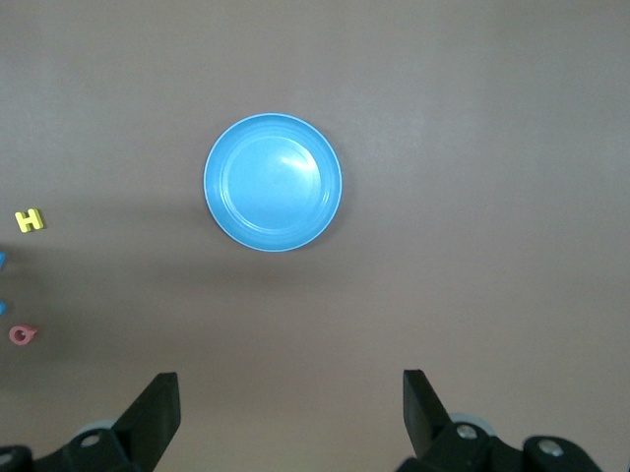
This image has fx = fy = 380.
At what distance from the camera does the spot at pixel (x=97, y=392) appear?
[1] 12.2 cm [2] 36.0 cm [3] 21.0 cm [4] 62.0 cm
4
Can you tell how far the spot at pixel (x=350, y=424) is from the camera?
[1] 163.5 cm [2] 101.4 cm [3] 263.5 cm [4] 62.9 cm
4
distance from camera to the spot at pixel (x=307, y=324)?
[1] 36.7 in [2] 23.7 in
2
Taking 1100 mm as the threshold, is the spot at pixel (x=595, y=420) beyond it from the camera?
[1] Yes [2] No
2
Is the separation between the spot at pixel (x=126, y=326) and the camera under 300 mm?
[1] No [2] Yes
1
